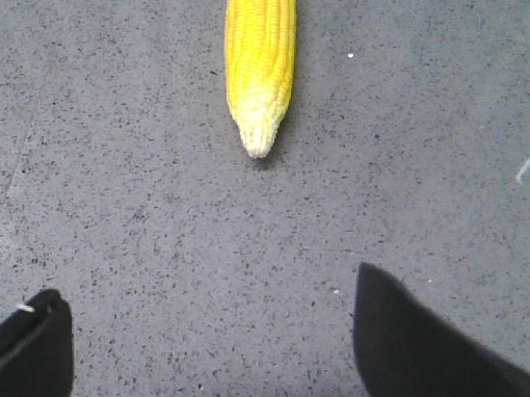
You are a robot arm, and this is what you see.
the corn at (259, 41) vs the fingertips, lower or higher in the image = higher
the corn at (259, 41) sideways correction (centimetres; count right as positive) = 3.0
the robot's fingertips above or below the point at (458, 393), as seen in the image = above
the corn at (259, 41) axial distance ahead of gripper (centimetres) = 25.1
